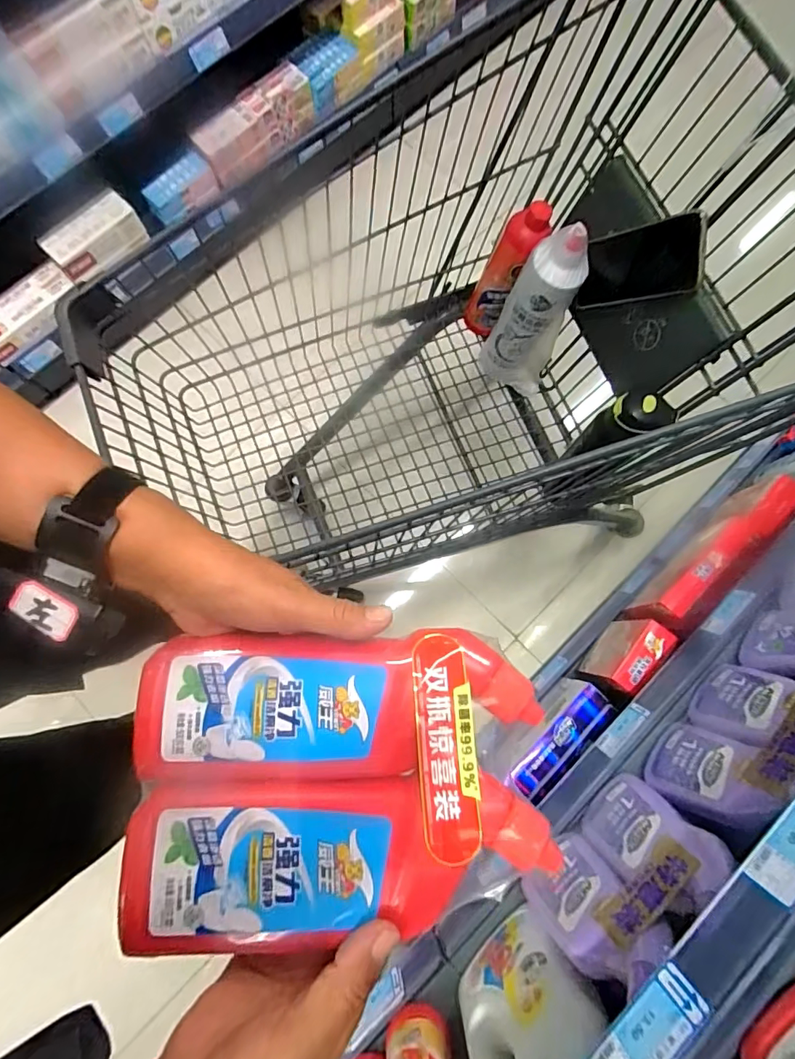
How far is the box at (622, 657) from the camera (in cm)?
81.8
